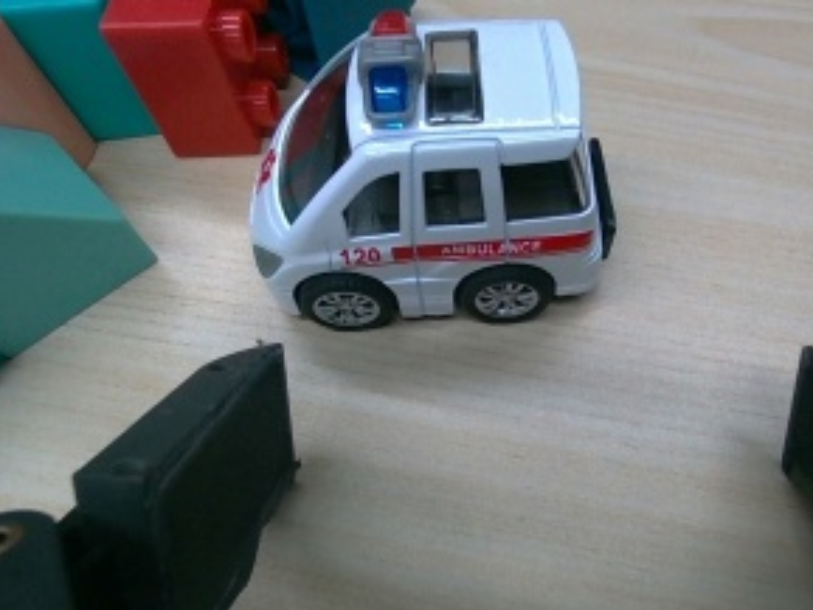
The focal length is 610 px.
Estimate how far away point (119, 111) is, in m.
0.132
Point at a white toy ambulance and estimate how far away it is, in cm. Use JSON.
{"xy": [437, 170], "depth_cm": 8.9}
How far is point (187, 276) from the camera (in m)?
0.121
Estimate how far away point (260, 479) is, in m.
0.077
